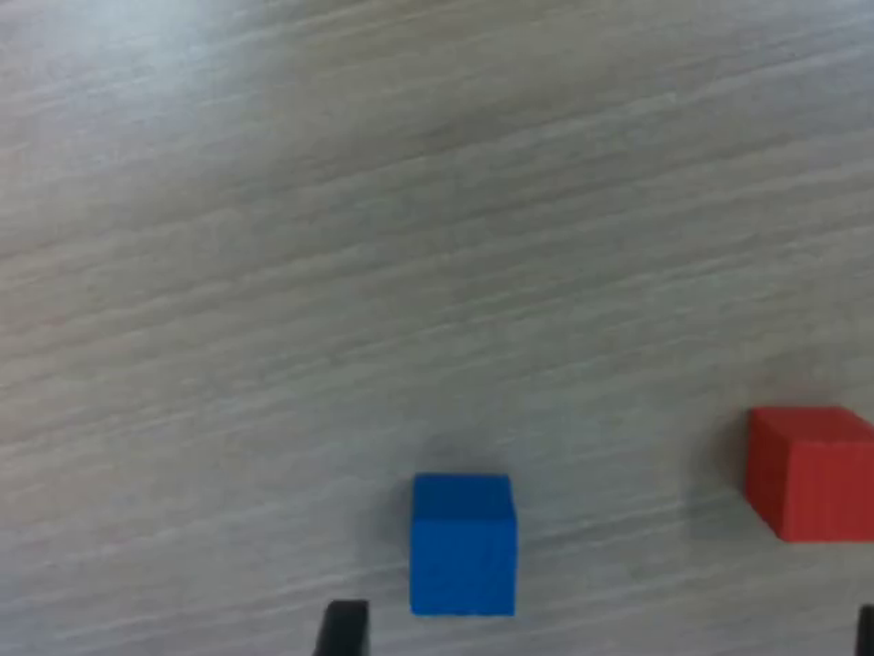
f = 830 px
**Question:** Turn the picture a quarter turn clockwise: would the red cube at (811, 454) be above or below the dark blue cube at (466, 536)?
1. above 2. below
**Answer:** 2. below

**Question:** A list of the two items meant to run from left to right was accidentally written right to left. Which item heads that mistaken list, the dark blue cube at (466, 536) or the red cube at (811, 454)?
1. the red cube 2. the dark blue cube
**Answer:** 1. the red cube

